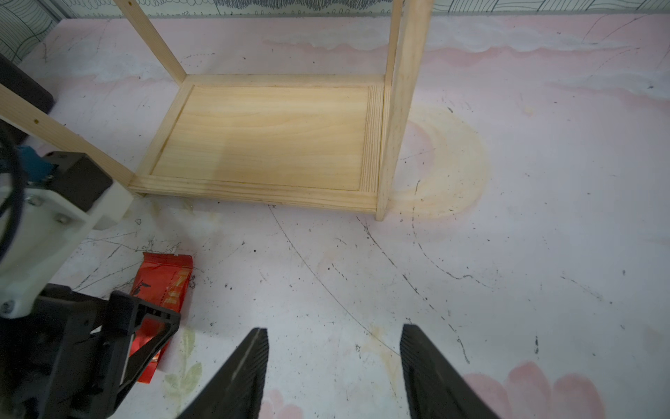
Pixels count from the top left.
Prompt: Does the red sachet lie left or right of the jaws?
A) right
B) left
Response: B

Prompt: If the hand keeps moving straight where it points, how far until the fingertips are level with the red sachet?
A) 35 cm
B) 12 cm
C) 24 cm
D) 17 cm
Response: B

